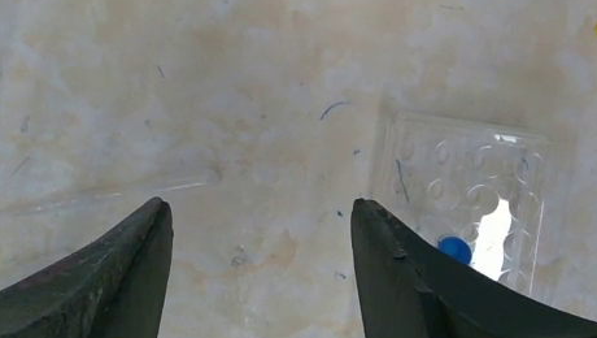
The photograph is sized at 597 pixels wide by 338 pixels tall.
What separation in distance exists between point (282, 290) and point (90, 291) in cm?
24.1

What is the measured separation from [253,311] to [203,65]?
0.471ft

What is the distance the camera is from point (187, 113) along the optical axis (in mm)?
325

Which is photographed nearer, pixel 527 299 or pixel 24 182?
pixel 527 299

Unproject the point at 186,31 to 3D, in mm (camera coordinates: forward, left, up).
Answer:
(324, 66, 81)

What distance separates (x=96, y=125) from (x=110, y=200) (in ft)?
0.150

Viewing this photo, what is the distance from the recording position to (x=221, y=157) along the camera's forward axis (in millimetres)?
323

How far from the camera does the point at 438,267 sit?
0.098 meters

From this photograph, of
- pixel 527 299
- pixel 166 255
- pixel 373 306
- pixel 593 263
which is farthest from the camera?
pixel 593 263

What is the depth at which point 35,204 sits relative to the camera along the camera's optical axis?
33.4cm

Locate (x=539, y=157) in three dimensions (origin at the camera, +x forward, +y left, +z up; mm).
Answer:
(306, -129, 6)

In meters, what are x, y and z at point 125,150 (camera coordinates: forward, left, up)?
(0.329, 0.103, 0.011)

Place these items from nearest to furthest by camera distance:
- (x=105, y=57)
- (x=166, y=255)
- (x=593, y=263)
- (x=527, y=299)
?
(x=527, y=299) → (x=166, y=255) → (x=593, y=263) → (x=105, y=57)

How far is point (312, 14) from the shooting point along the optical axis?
31.7 cm

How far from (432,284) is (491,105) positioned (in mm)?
240

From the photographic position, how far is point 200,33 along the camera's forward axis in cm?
32.4

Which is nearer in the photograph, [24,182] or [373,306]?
[373,306]

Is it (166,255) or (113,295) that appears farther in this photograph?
(166,255)

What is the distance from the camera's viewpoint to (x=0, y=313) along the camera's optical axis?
7.5 cm

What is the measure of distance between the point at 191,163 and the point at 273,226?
0.060 m

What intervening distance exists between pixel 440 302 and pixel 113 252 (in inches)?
2.27

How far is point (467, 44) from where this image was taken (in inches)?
12.19

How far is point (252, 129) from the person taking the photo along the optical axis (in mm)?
321
